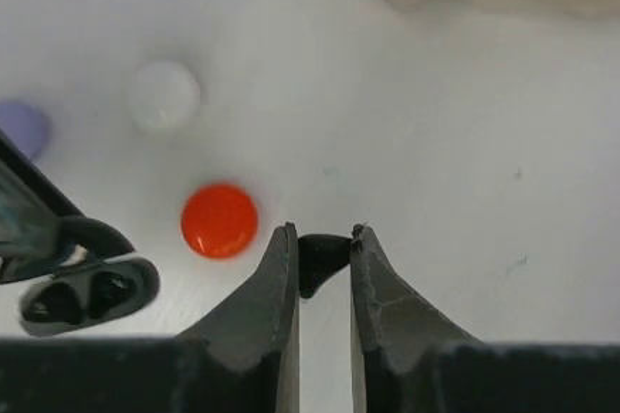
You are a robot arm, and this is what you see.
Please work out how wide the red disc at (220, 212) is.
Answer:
about 1.8in
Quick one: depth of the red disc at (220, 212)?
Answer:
about 13.6in
